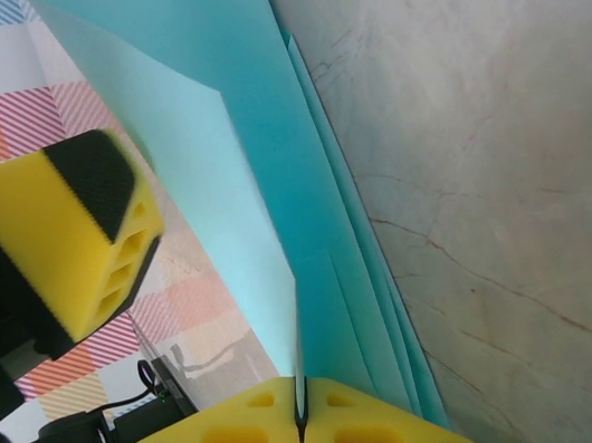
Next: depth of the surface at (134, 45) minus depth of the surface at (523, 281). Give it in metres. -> 0.036 m
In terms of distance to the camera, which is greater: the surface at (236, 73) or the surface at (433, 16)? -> the surface at (236, 73)
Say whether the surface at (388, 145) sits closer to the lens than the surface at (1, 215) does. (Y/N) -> Y
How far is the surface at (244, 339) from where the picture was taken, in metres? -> 0.185 m
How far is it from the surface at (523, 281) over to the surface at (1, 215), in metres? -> 0.126 m
